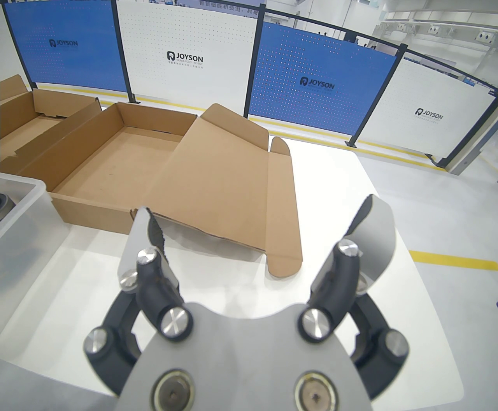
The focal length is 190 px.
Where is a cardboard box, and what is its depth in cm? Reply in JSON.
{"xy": [208, 173], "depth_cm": 35.3}
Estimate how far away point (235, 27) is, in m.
1.75
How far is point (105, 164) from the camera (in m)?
0.39
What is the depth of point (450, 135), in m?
2.17
